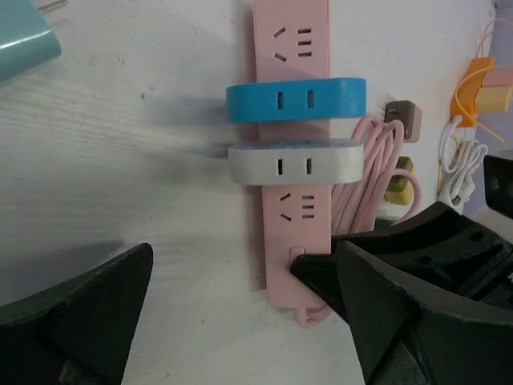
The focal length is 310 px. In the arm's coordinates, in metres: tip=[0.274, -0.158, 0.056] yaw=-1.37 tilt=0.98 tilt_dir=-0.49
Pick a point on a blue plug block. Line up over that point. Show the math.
Blue plug block: at (339, 96)
Going straight down, the gripper lands at: (188, 227)
Offset right in the picture ≈ 0.024 m
Offset up in the picture ≈ 0.068 m
Picture right, in the arm's axes = (cos(yaw), sin(yaw)) = (cos(-1.37), sin(-1.37)) = (0.199, -0.980)
Picture up, in the arm's axes = (-sin(yaw), cos(yaw)) = (0.980, 0.199)
Move = offset right · picture right + offset up · picture up = 0.024 · (0.199, -0.980) + 0.068 · (0.980, 0.199) = (0.071, -0.010) m
Goal = tip + move = (0.274, -0.158) + (0.071, -0.010) = (0.345, -0.168) m
Distance to move = √(0.071² + (-0.010)²) = 0.072 m
Lined up already (within 0.02 m)? 0.072 ≥ 0.02, so no
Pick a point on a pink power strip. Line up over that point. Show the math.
Pink power strip: at (291, 27)
Going straight down, the gripper lands at: (188, 227)
Offset right in the picture ≈ 0.039 m
Offset up in the picture ≈ 0.109 m
Picture right, in the arm's axes = (cos(yaw), sin(yaw)) = (cos(-1.37), sin(-1.37)) = (0.199, -0.980)
Picture up, in the arm's axes = (-sin(yaw), cos(yaw)) = (0.980, 0.199)
Move = offset right · picture right + offset up · picture up = 0.039 · (0.199, -0.980) + 0.109 · (0.980, 0.199) = (0.115, -0.017) m
Goal = tip + move = (0.274, -0.158) + (0.115, -0.017) = (0.389, -0.175) m
Distance to move = √(0.115² + (-0.017)²) = 0.116 m
Lined up already (within 0.02 m)? 0.116 ≥ 0.02, so no
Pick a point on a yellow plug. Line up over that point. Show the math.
Yellow plug: at (399, 192)
Going straight down, the gripper lands at: (188, 227)
Offset right in the picture ≈ 0.247 m
Offset up in the picture ≈ 0.001 m
Picture right, in the arm's axes = (cos(yaw), sin(yaw)) = (cos(-1.37), sin(-1.37)) = (0.199, -0.980)
Picture up, in the arm's axes = (-sin(yaw), cos(yaw)) = (0.980, 0.199)
Move = offset right · picture right + offset up · picture up = 0.247 · (0.199, -0.980) + 0.001 · (0.980, 0.199) = (0.050, -0.242) m
Goal = tip + move = (0.274, -0.158) + (0.050, -0.242) = (0.324, -0.400) m
Distance to move = √(0.050² + (-0.242)²) = 0.247 m
Lined up already (within 0.02 m)? 0.247 ≥ 0.02, so no
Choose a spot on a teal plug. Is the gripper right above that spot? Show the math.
Teal plug: at (29, 43)
Going straight down, the gripper lands at: (188, 227)
Offset right in the picture ≈ -0.075 m
Offset up in the picture ≈ 0.079 m
Picture right, in the arm's axes = (cos(yaw), sin(yaw)) = (cos(-1.37), sin(-1.37)) = (0.199, -0.980)
Picture up, in the arm's axes = (-sin(yaw), cos(yaw)) = (0.980, 0.199)
Move = offset right · picture right + offset up · picture up = -0.075 · (0.199, -0.980) + 0.079 · (0.980, 0.199) = (0.062, 0.089) m
Goal = tip + move = (0.274, -0.158) + (0.062, 0.089) = (0.336, -0.069) m
Distance to move = √(0.062² + 0.089²) = 0.108 m
Lined up (within 0.02 m)? 0.108 ≥ 0.02, so no
